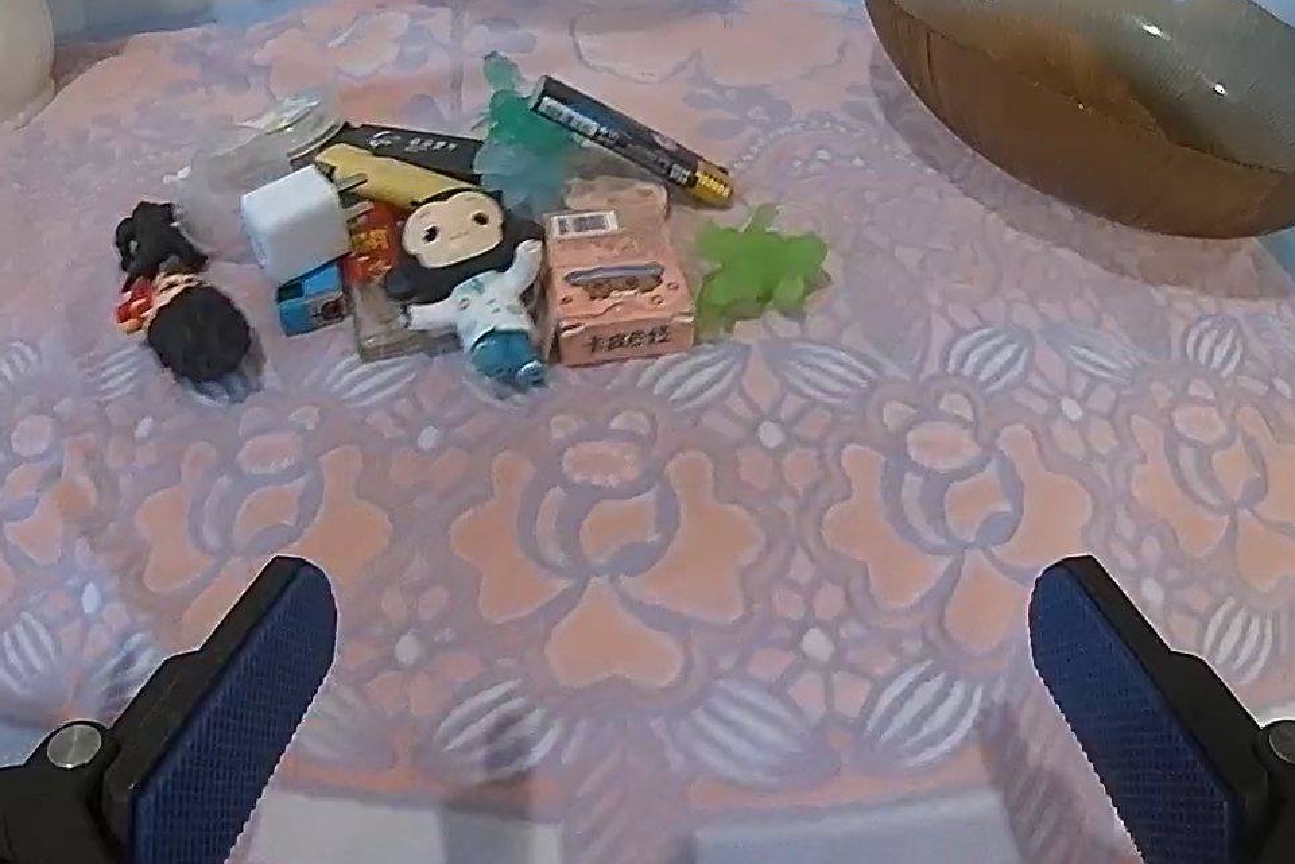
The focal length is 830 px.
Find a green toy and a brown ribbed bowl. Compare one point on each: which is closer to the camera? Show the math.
Green toy: pixel (760, 267), depth: about 27.0 cm
Brown ribbed bowl: pixel (1105, 73), depth: about 41.0 cm
Comparison: 27.0 < 41.0
Closer: green toy
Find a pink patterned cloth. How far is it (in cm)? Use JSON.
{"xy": [685, 785], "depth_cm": 16.1}
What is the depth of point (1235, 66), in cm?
37.3
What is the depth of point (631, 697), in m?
0.177
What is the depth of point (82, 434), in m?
0.218
